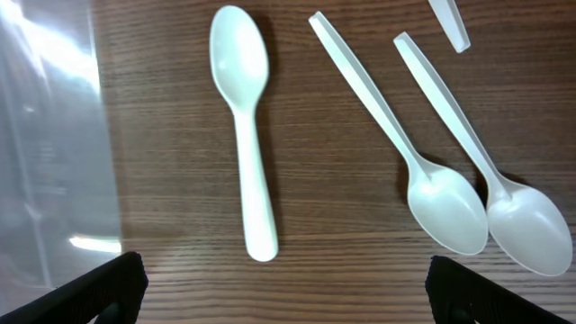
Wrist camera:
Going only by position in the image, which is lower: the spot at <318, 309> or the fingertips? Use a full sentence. The spot at <318, 309> is lower in the image.
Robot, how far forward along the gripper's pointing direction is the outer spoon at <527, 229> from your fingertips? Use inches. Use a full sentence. The fingertips would draw level with the outer spoon at <527, 229> after a forward move of 2.7 in.
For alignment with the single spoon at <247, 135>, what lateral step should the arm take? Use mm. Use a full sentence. Lining my fingers up with the single spoon at <247, 135> takes a sideways move of 23 mm left.
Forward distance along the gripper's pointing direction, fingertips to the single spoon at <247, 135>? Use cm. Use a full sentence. Along where the gripper points, the separation between its tips and the single spoon at <247, 135> is 9.4 cm.
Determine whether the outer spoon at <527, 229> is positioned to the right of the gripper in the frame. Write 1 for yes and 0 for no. 1
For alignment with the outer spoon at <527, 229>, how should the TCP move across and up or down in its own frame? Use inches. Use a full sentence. The alignment correction needed for the outer spoon at <527, 229> in the tool frame is 5.6 in right and 1.4 in down.
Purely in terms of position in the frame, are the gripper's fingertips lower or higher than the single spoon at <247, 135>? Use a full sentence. The gripper's fingertips are lower in the frame.
